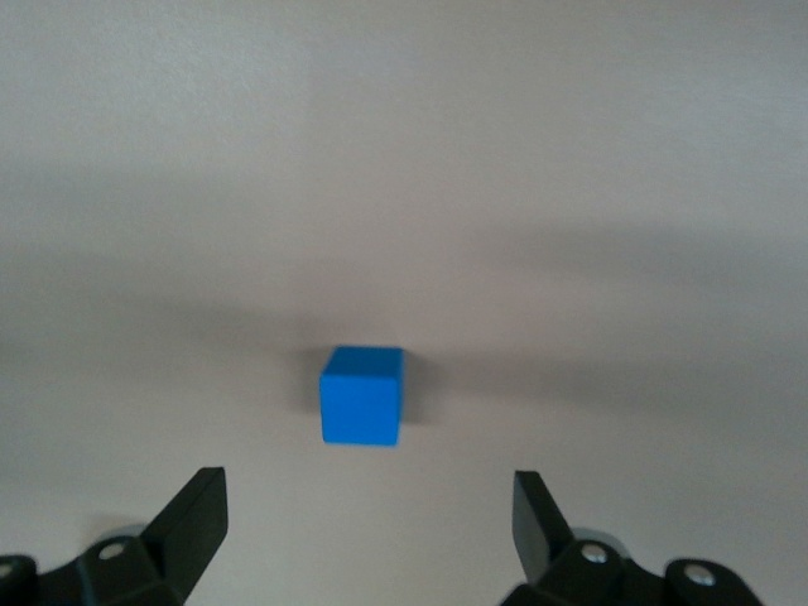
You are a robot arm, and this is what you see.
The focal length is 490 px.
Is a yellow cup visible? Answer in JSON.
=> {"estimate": false}
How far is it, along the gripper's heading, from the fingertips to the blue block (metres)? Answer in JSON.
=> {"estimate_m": 0.139}
